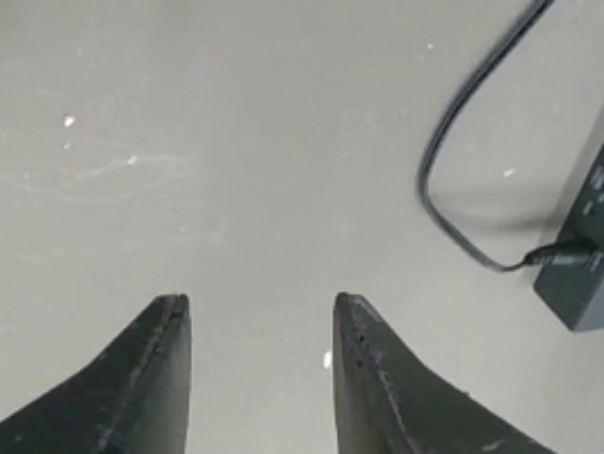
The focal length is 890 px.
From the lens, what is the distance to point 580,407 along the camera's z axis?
424 millimetres

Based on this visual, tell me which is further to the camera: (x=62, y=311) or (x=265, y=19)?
(x=62, y=311)

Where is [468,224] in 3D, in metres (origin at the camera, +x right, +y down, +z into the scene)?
(0.056, -0.001, 0.304)

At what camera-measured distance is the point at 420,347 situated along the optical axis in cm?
33.8

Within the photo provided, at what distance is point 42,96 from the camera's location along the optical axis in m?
0.21

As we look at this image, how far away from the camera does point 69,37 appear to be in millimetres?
200

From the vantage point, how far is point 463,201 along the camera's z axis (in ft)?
0.97

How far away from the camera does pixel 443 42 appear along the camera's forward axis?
0.25 m

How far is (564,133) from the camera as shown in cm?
29.5

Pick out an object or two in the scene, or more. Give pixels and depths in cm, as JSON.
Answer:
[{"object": "black plug", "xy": [568, 261], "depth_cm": 32.1}]

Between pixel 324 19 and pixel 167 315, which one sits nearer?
pixel 167 315

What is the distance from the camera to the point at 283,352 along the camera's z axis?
0.999 ft

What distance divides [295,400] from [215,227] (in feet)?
0.32

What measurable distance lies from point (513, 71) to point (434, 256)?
71mm

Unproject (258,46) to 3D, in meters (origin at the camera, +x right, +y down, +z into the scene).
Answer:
(-0.011, -0.045, 0.223)

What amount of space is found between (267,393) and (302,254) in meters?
0.06

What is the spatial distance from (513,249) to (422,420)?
239 millimetres

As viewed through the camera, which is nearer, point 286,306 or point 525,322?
point 286,306
